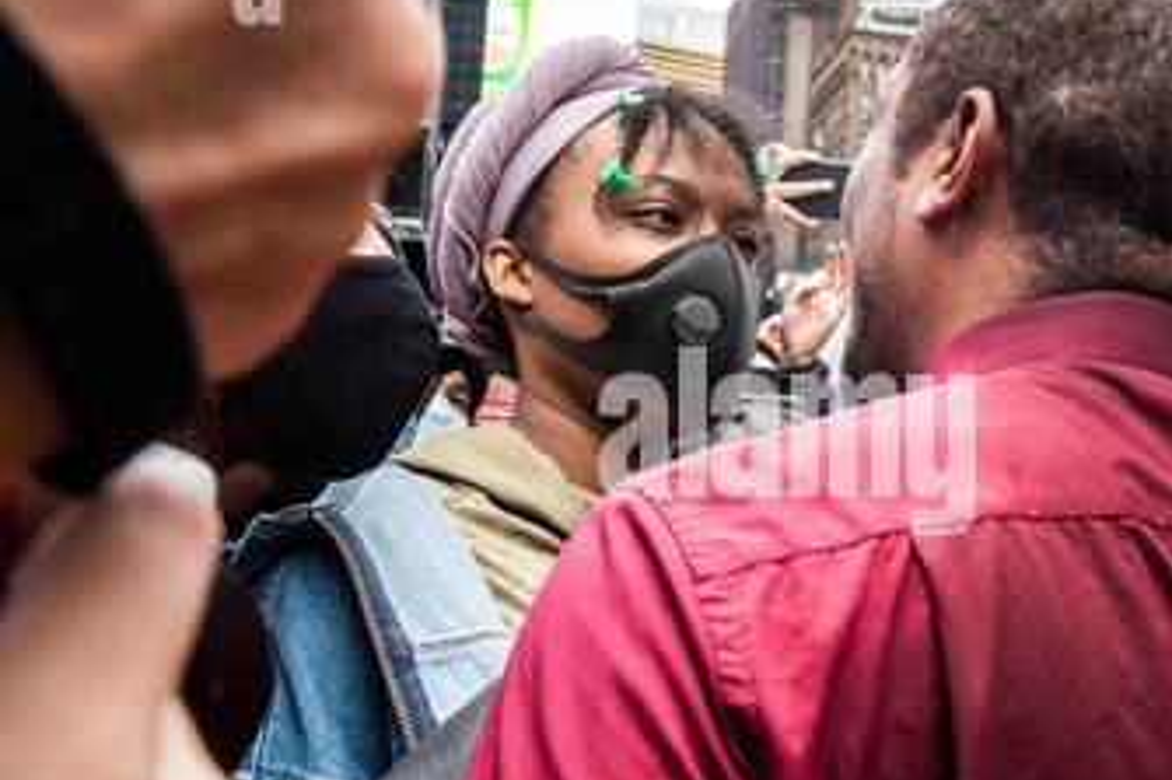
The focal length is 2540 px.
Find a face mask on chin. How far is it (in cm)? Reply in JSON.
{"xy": [666, 320], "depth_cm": 175.5}
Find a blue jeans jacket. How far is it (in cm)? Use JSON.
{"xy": [355, 655], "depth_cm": 149.9}
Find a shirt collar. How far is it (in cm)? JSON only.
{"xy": [1089, 337], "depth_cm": 131.5}
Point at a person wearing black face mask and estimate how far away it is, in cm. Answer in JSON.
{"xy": [488, 508], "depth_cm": 164.0}
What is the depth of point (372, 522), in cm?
154.0
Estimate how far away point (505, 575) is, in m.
1.606
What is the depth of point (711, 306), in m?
1.772
